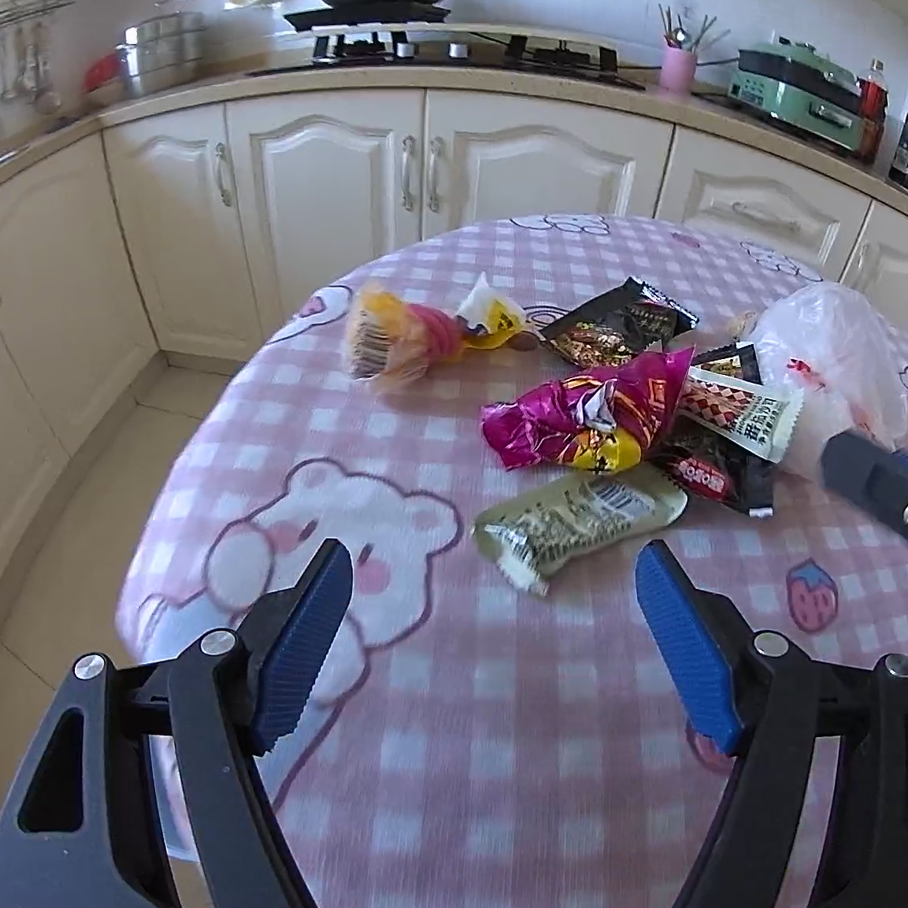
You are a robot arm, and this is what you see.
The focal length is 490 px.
(1) For a two-finger grasp, how wide is the magenta foil wrapper near <600, 419>, in meters?
Solution: Roughly 0.037 meters
(2) How far does the white plastic bag lie from the point of view of this shot, in meters?
Solution: Roughly 0.190 meters
(3) How far off is the magenta foil wrapper near <600, 419> from whoever took this picture, in meters?
Solution: Roughly 0.162 meters
(4) From the camera's point of view, is the green appliance or the black snack wrapper near <631, 320> farther away?
Solution: The green appliance
